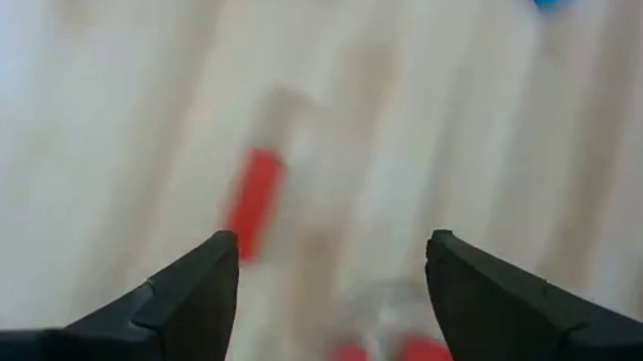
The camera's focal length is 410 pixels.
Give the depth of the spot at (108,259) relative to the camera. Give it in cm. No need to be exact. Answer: ~28 centimeters
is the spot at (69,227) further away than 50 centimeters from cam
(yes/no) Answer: no
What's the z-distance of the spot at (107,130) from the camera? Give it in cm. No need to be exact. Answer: ~28 centimeters
